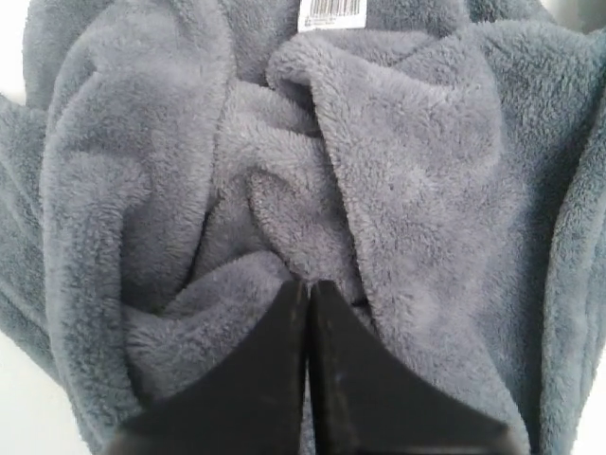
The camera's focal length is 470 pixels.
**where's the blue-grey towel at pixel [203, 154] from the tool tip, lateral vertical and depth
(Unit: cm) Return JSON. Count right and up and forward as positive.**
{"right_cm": -4.3, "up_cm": 2.5, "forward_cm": 9.6}

